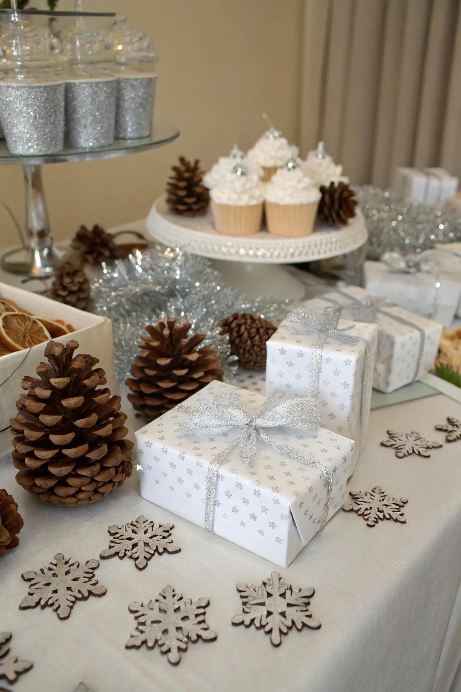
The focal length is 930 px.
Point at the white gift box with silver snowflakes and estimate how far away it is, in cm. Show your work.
Pixel: (243, 491)
Edges: (137, 454), (341, 503)
Size in the image = √((341 − 137)² + (503 − 454)²) = 210 px
Actual size ≈ 16.4 cm
Depth = focal length × actual size ÷ size in the image = 930 × 16.4 ÷ 210 = 72.6 cm
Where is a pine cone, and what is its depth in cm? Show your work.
Pixel: (69, 430)
Edges: (59, 343), (76, 503)
Size in the image = √((76 − 59)² + (503 − 343)²) = 161 px
Actual size ≈ 12.7 cm
Depth = focal length × actual size ÷ size in the image = 930 × 12.7 ÷ 161 = 73.4 cm
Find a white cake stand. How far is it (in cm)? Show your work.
Pixel: (254, 250)
Edges: (148, 231), (359, 246)
Size in the image = √((359 − 148)² + (246 − 231)²) = 212 px
Actual size ≈ 24.7 cm
Depth = focal length × actual size ÷ size in the image = 930 × 24.7 ÷ 212 = 108.4 cm
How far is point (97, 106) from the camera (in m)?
1.00
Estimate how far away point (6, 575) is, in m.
0.71
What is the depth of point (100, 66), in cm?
104.1
